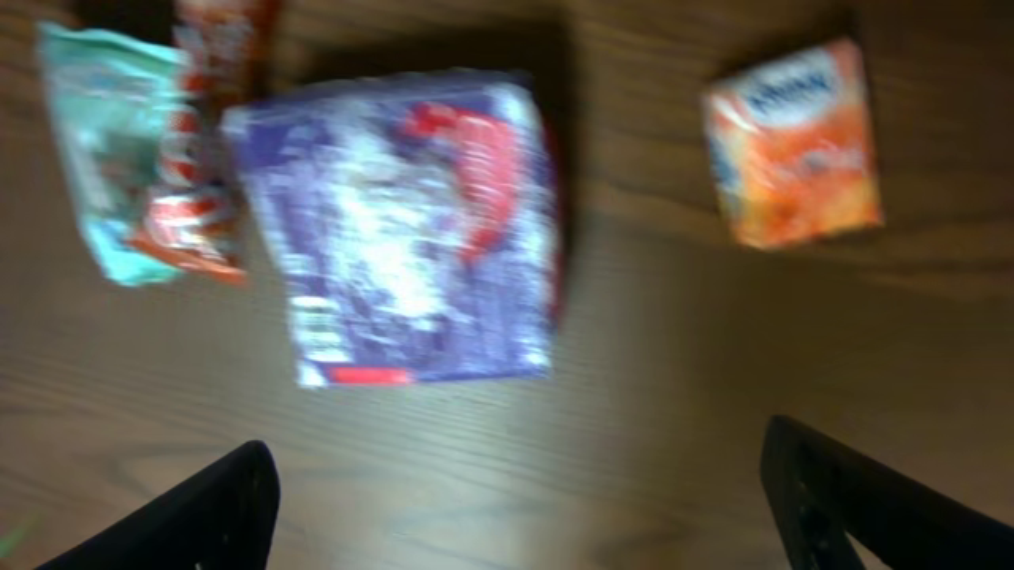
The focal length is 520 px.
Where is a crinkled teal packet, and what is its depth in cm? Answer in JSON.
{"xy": [111, 72], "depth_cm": 20.9}
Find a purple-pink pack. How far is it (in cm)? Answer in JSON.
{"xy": [396, 165], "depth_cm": 18.9}
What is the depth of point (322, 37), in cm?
23.1
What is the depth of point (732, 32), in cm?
21.7
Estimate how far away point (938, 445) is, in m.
0.28
